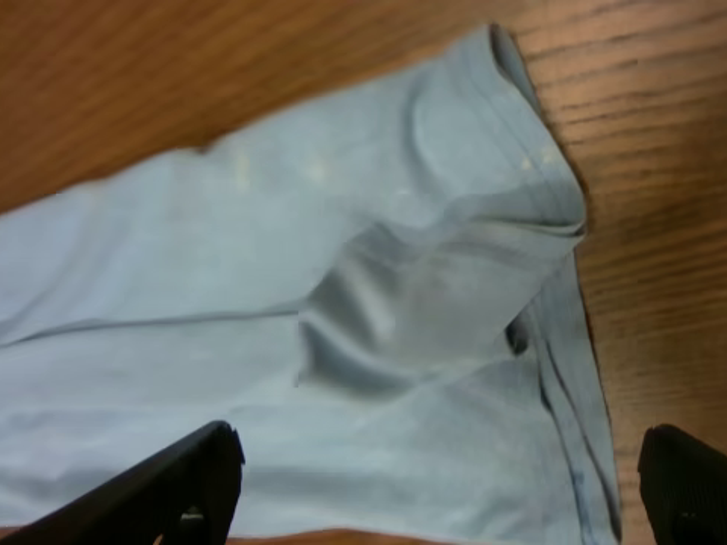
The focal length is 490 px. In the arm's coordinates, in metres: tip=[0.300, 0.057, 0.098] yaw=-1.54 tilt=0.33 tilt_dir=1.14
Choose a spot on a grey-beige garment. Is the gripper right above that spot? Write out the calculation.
Grey-beige garment: at (303, 282)
Going straight down, the gripper lands at: (518, 292)
Gap right in the image ≈ -0.094 m
Gap up in the image ≈ -0.005 m, after correcting for the viewing angle (in raw pixels, the point is above the landing spot)
Image right, in the arm's axes = (cos(yaw), sin(yaw)) = (cos(-1.54), sin(-1.54)) = (0.031, -1.000)
Image up, in the arm's axes = (-sin(yaw), cos(yaw)) = (1.000, 0.031)
Move = gap right · image right + gap up · image up = -0.094 · (0.031, -1.000) + (-0.005) · (1.000, 0.031) = (-0.008, 0.094) m
New position = tip + move = (0.300, 0.057) + (-0.008, 0.094) = (0.292, 0.151) m
Distance to move = √((-0.008)² + 0.094²) = 0.094 m
Lined up (within 0.02 m)? 0.094 ≥ 0.02, so no
